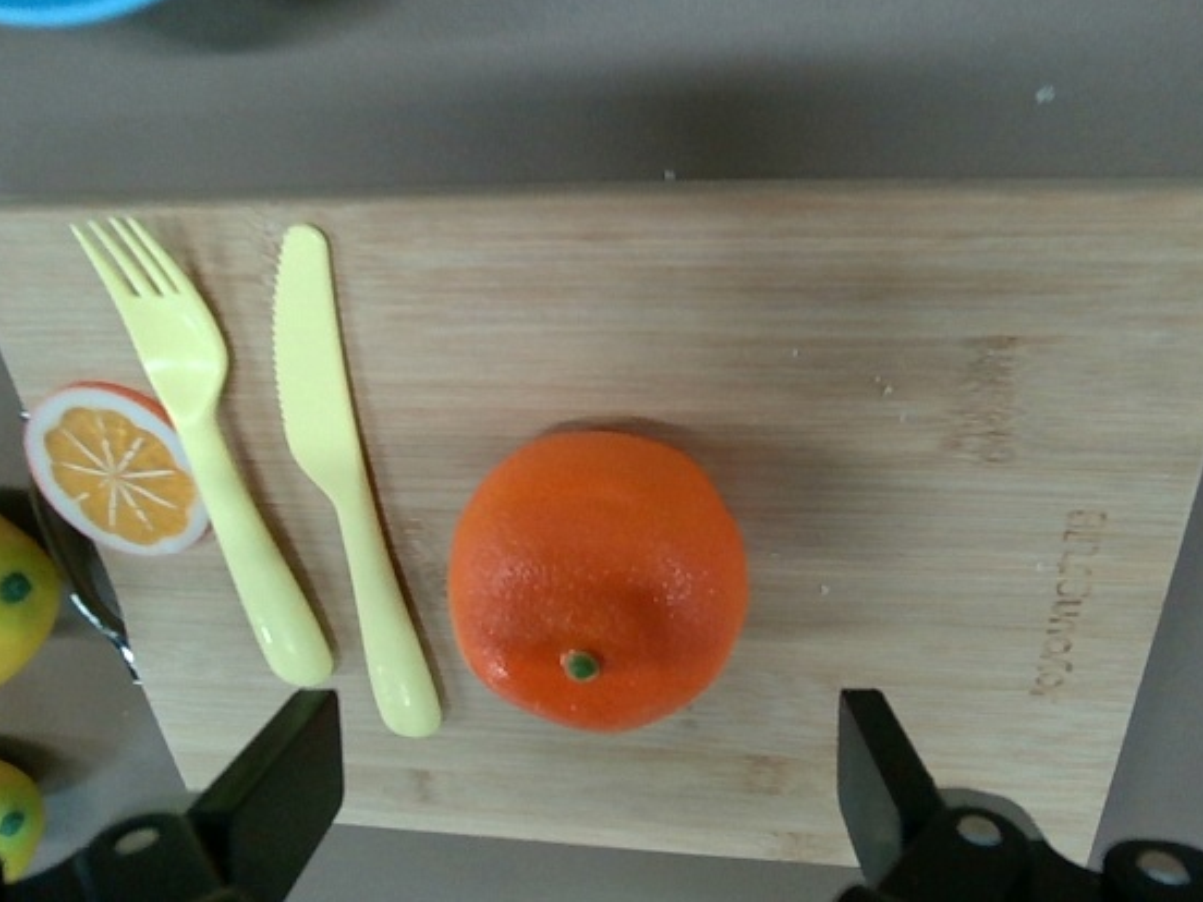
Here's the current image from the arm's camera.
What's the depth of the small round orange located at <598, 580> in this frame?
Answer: Around 7.4 in.
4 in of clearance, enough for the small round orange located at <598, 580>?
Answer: Yes.
